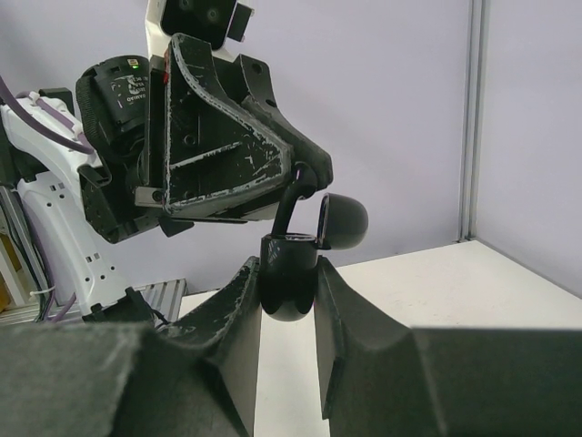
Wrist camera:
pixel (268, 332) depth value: 61.0 cm
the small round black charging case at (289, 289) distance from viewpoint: 12.2 cm
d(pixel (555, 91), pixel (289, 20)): 50.1 cm
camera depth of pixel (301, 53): 71.6 cm
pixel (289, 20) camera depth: 69.2 cm
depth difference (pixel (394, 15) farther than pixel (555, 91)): 10.9 cm
